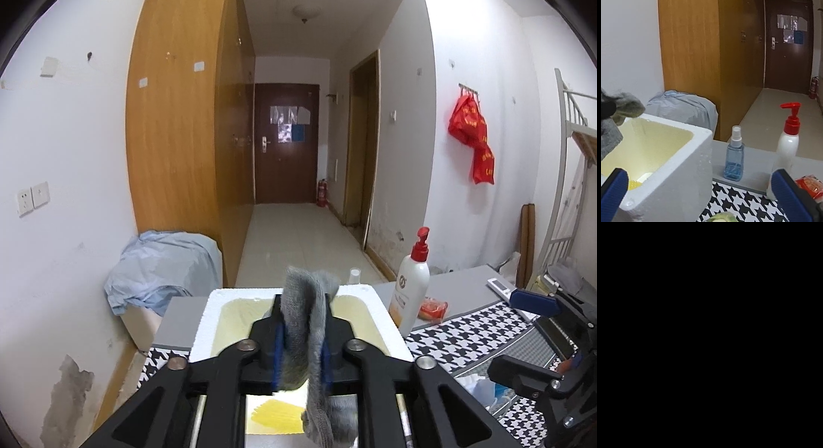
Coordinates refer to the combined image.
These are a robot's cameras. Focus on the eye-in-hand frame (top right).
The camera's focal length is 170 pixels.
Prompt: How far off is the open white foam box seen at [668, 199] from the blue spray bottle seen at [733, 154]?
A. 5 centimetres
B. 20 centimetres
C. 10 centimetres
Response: B. 20 centimetres

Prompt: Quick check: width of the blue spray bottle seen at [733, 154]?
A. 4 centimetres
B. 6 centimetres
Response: A. 4 centimetres

